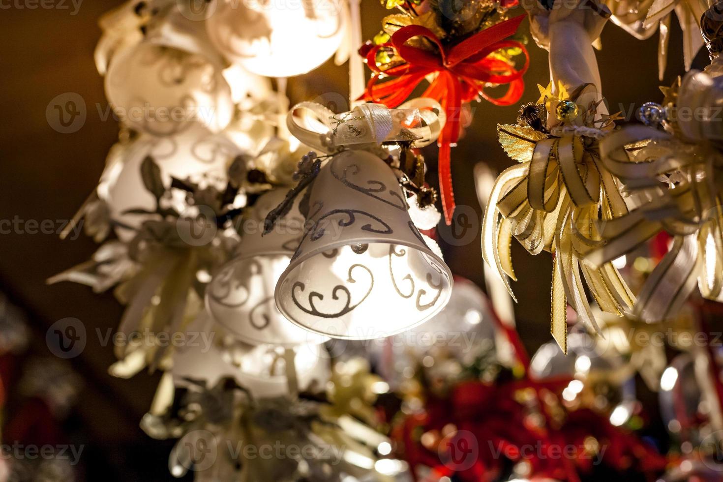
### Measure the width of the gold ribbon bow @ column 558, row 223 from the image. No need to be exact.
I'd say 2 inches.

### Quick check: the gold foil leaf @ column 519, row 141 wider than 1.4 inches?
No

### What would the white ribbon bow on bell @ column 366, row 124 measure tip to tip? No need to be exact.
Probably 3 inches.

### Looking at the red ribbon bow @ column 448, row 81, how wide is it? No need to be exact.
Best guess: 3 inches.

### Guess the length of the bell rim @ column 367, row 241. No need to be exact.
Maybe 3 inches.

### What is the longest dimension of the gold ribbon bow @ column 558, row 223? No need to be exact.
It's about 3 inches long.

